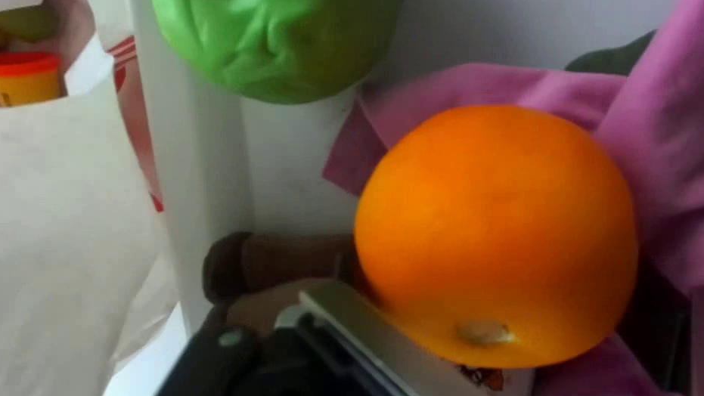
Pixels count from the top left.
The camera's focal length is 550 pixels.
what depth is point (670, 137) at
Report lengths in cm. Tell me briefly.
I'd say 15.0 centimeters.
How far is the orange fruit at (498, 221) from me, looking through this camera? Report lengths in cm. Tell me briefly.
Close to 11.9 centimeters.
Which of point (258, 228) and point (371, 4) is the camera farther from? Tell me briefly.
Point (258, 228), I'd say.
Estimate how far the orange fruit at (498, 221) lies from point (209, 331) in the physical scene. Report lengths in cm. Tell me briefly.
About 6.4 centimeters, straight-line.
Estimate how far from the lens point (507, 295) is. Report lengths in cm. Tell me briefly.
Maybe 12.2 centimeters.
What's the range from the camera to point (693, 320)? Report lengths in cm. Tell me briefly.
That's 11.9 centimeters.
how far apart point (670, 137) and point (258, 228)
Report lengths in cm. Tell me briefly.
~17.0 centimeters
